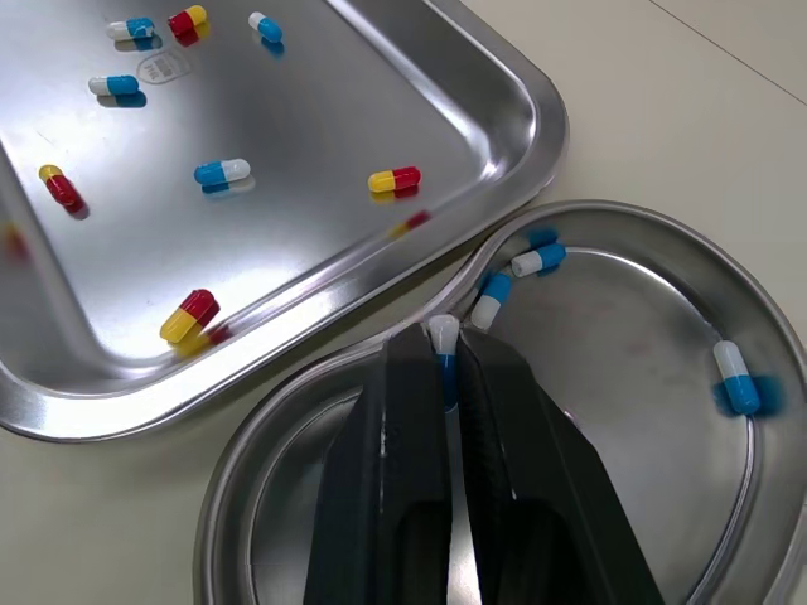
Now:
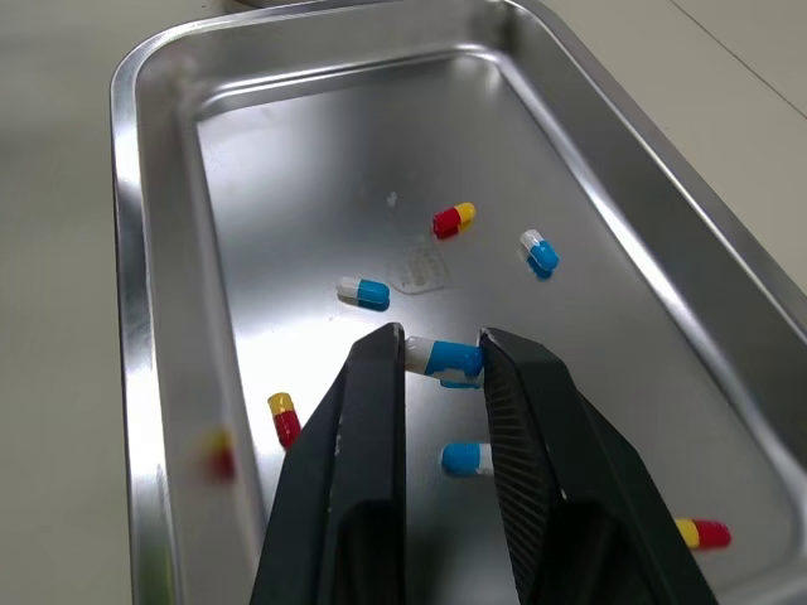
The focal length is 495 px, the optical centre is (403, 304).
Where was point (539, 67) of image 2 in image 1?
out of view
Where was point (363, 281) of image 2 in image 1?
[111, 76]
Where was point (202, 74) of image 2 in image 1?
out of view
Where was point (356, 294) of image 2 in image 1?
[107, 87]
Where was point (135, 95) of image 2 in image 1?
out of view
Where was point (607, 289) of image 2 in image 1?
[329, 47]
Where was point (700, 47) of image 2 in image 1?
out of view
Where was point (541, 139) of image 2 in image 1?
out of view
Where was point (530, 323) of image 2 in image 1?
[266, 83]
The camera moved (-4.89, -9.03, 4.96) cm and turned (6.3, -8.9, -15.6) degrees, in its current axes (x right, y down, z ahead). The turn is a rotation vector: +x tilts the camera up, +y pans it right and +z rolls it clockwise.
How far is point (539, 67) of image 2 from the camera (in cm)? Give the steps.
In image 1: out of view, so can't triangulate
Estimated depth ≈ 24.9 cm
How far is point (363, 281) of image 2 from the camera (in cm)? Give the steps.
In image 1: (111, 76)
Lens distortion: small
With the camera's turn undone = (111, 76) rotated by (-6.3, 8.9, 15.6) degrees = (272, 99)
Disparity in y = 99 - 281 = -182 px
Pixels from centre = 99 - 304 = -205 px
Depth = (focal length * move down - pixels from centre * move ahead) / disparity = (495 * (-9.03) - (-205) * 4.96) / (-182) = (-4469.85 - (-1016.8)) / (-182) = -3453.05 / (-182) = 19.0 cm
